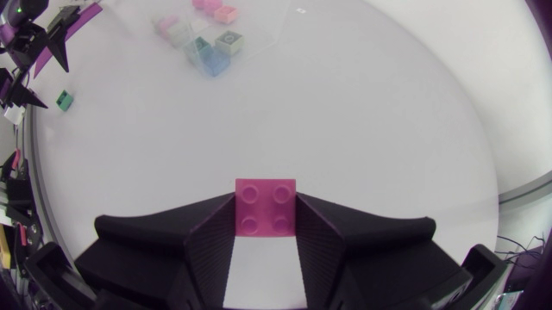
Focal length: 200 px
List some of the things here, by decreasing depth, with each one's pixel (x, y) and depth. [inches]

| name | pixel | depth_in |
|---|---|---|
| blue toy brick | [215, 63] | 9.4 |
| green toy brick | [230, 41] | 8.9 |

